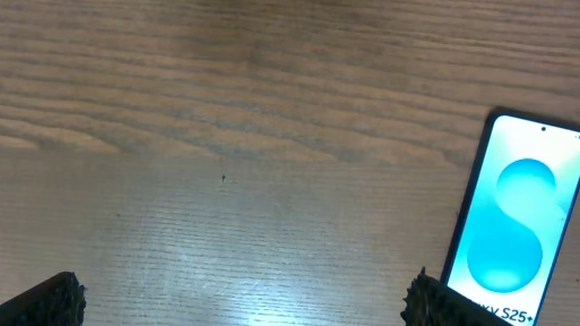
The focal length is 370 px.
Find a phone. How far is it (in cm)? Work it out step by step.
Location: (535, 148)
Endpoints: (463, 200), (565, 232)
Apparent span = √((565 − 463)² + (232 − 200)²) = 107 px
Real span ≈ 7.7 cm
Depth = focal length × real span / apparent span = 370 × 7.7 / 107 = 26.6 cm
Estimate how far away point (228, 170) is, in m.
0.273
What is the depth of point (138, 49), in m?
0.263
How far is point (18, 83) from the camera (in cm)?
26.5
